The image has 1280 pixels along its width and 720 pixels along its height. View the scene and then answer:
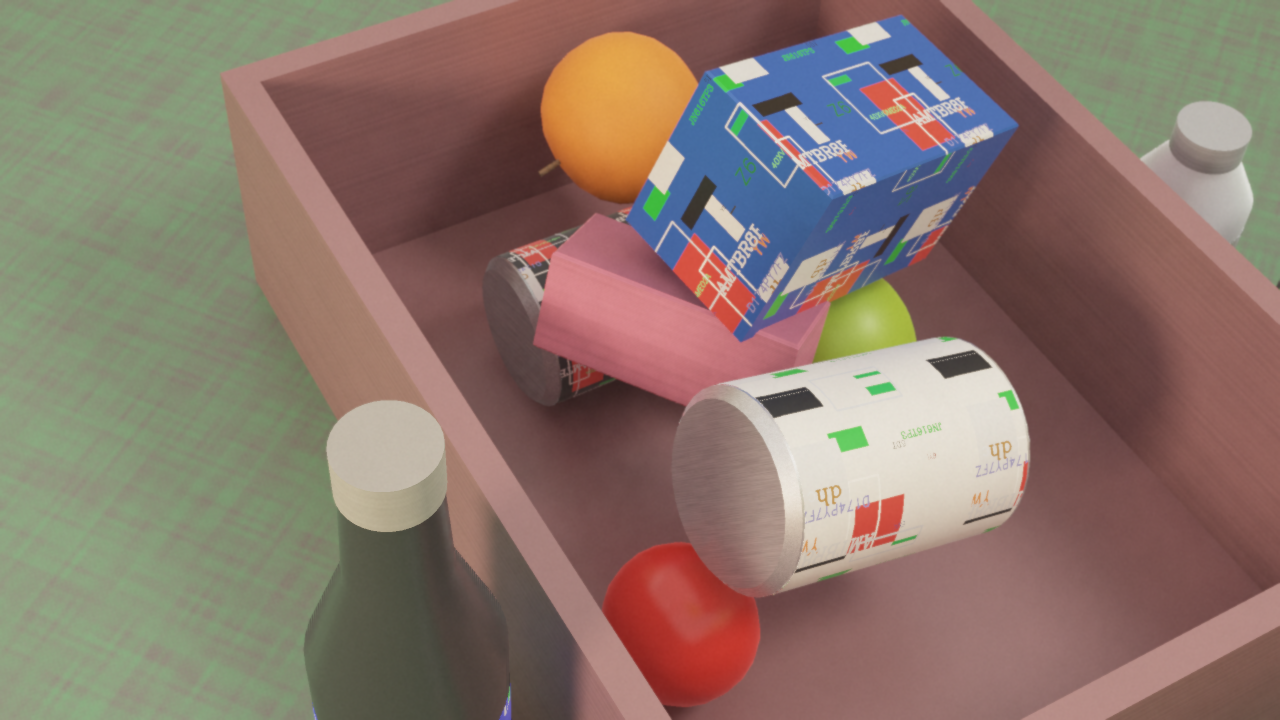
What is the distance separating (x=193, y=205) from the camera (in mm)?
843

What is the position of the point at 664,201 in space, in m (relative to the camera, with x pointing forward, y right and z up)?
(0.654, 0.009, 0.057)

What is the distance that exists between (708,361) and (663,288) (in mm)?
32

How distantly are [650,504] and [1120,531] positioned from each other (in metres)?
0.192

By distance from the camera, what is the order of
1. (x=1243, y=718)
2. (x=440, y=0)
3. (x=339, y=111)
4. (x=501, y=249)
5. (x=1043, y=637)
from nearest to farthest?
(x=1243, y=718)
(x=1043, y=637)
(x=339, y=111)
(x=501, y=249)
(x=440, y=0)

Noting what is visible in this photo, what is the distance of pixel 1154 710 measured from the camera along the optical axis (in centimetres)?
56.5

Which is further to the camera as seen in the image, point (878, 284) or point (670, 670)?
point (878, 284)

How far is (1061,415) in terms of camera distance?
2.548ft

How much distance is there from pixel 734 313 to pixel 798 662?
14.1cm

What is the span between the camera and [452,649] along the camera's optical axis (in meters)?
0.507

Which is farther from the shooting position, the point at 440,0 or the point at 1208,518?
the point at 440,0

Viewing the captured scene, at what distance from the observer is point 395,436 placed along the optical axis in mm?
465

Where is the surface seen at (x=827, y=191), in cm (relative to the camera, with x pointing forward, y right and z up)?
(60.3, 6.2, 5.6)

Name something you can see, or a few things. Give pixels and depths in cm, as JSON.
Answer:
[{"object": "block", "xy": [653, 319], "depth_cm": 66.7}, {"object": "can", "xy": [848, 463], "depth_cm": 59.8}]

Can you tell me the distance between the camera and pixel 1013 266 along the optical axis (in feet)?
2.609

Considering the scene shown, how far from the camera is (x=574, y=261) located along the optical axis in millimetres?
669

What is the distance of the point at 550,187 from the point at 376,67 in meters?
0.132

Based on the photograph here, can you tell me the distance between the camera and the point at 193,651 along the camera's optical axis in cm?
68.7
